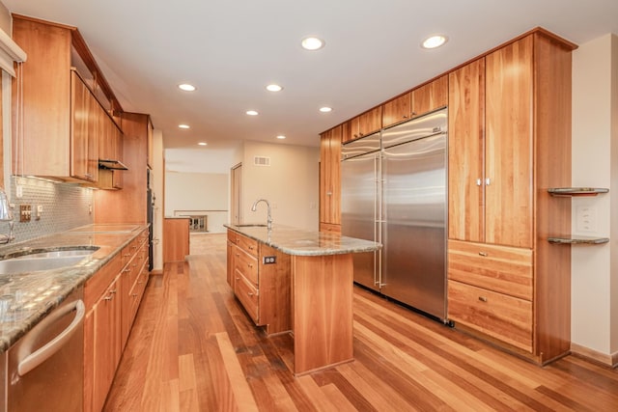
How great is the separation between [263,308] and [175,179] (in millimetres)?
10130

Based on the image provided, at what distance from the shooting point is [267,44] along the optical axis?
2406 mm

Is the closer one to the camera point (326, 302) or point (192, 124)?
point (326, 302)

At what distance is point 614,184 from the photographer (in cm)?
225

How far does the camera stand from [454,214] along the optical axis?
281 cm

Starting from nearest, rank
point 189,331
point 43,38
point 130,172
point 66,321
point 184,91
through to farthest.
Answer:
1. point 66,321
2. point 43,38
3. point 189,331
4. point 184,91
5. point 130,172

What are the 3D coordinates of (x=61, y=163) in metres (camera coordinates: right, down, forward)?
(-1.79, -0.31, 2.14)

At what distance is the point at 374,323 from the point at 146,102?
378cm

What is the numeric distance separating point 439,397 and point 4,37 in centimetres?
340

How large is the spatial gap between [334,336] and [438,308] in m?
1.34

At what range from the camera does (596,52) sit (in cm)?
231

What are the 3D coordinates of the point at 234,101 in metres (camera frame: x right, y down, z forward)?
(-0.94, -1.30, 3.71)

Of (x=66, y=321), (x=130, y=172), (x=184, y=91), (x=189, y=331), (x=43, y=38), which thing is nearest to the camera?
(x=66, y=321)

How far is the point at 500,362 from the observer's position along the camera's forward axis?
2240mm

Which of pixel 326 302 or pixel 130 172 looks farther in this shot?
pixel 130 172

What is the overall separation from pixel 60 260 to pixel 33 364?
4.39 ft

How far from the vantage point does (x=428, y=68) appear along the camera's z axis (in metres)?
2.83

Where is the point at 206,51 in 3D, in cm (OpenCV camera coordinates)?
(-87, -130, 250)

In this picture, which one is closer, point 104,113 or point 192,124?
point 104,113

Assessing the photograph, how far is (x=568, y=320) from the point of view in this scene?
2.40 m

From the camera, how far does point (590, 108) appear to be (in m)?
2.33

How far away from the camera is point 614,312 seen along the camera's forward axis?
2240mm

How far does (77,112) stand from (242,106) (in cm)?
194
